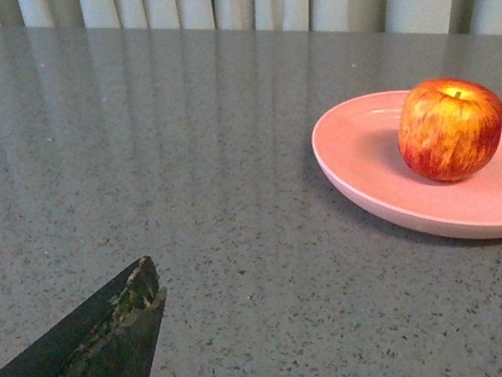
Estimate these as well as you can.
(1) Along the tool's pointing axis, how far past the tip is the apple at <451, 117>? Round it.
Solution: Approx. 20 cm.
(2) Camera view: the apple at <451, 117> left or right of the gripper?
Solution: Right.
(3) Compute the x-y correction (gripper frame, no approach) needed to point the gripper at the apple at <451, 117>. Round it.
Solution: 8 cm to the right, 6 cm down.
